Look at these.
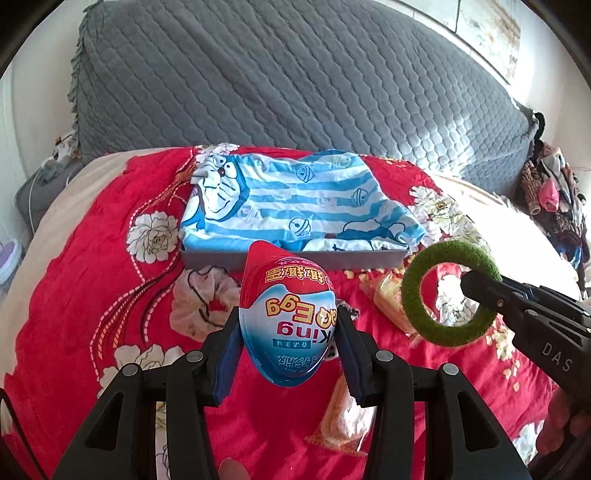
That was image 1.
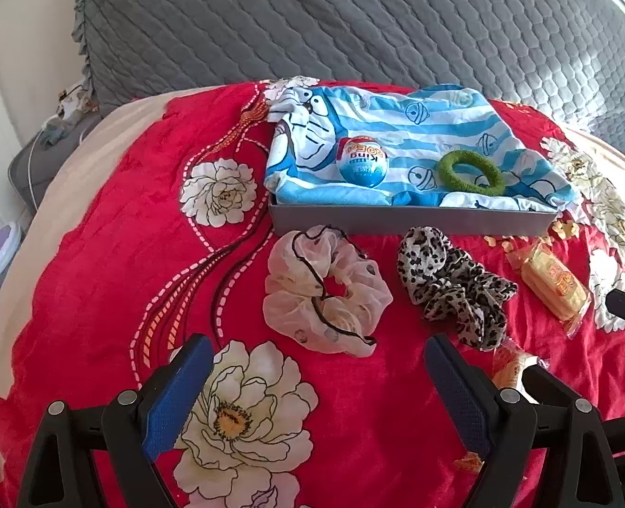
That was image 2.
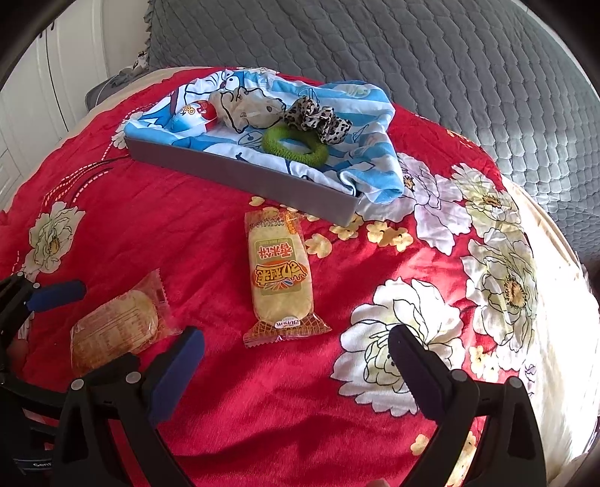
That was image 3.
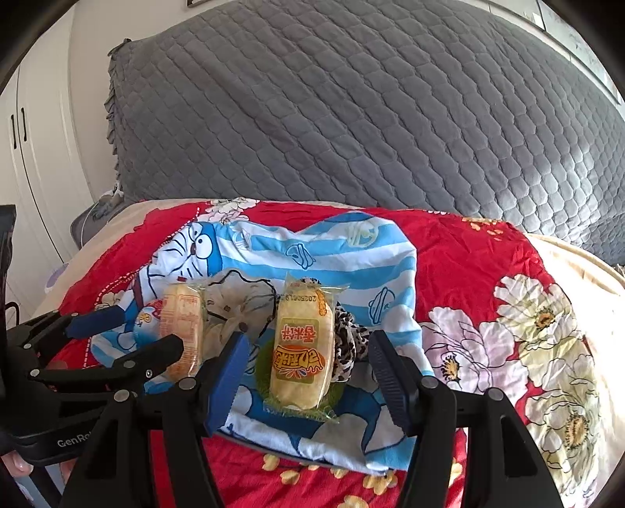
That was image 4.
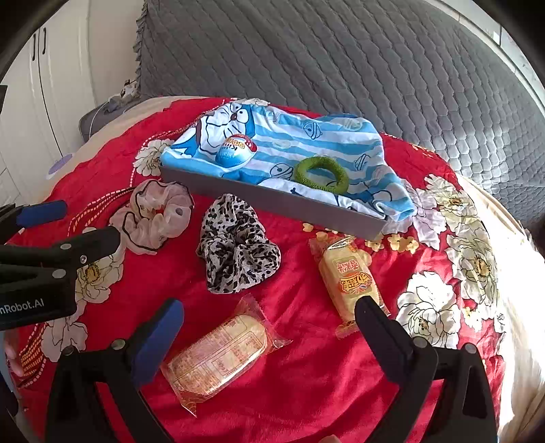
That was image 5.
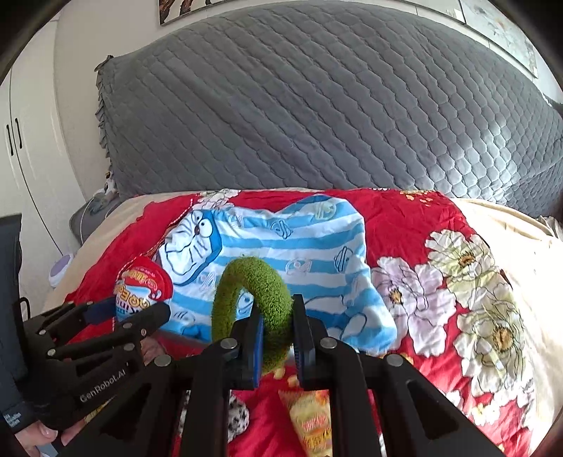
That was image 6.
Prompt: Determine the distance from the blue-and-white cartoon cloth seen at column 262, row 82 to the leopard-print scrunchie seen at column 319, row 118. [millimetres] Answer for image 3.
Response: Between the blue-and-white cartoon cloth seen at column 262, row 82 and the leopard-print scrunchie seen at column 319, row 118, the distance is 210 mm.

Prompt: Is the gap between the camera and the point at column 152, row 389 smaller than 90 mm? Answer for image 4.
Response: nope

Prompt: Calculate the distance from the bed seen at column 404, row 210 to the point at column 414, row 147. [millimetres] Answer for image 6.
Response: As the crow flies, the bed seen at column 404, row 210 to the point at column 414, row 147 is 234 mm.

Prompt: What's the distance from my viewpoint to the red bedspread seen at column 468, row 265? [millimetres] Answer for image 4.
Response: Relative to the camera, the red bedspread seen at column 468, row 265 sits at a depth of 261 mm.

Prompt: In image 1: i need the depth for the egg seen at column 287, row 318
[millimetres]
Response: Looking through the camera, the egg seen at column 287, row 318 is about 91 mm away.

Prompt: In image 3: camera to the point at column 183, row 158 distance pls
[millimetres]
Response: The range from the camera to the point at column 183, row 158 is 200 mm.

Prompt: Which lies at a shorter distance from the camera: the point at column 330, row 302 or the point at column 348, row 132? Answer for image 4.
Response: Between the point at column 330, row 302 and the point at column 348, row 132, the one more in the foreground is the point at column 330, row 302.

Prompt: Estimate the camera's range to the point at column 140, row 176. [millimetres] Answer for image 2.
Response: Seen from the camera, the point at column 140, row 176 lies at a depth of 280 mm.

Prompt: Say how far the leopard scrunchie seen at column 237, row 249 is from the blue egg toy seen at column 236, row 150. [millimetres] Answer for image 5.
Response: The vector from the leopard scrunchie seen at column 237, row 249 to the blue egg toy seen at column 236, row 150 has a length of 155 mm.

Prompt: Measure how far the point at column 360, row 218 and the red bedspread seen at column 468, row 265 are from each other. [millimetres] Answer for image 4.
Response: The straight-line distance between the point at column 360, row 218 and the red bedspread seen at column 468, row 265 is 158 mm.

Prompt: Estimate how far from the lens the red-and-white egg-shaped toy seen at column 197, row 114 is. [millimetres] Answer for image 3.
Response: Measured from the camera, the red-and-white egg-shaped toy seen at column 197, row 114 is 218 mm away.

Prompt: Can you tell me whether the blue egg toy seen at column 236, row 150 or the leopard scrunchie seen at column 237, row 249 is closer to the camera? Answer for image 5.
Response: Between the leopard scrunchie seen at column 237, row 249 and the blue egg toy seen at column 236, row 150, the nearer to the camera turns out to be the leopard scrunchie.

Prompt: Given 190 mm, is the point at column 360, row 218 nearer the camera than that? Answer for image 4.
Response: nope

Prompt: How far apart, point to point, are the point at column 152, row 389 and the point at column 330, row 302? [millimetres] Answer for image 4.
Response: The point at column 152, row 389 and the point at column 330, row 302 are 166 mm apart.

